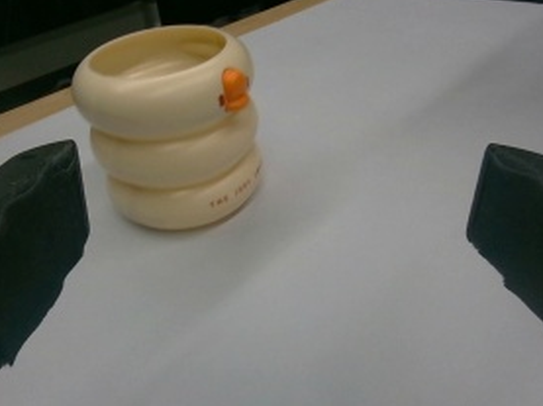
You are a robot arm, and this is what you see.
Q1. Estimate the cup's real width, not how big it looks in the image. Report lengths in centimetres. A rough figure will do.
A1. 10 cm

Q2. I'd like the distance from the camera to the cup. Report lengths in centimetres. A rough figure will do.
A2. 22 cm

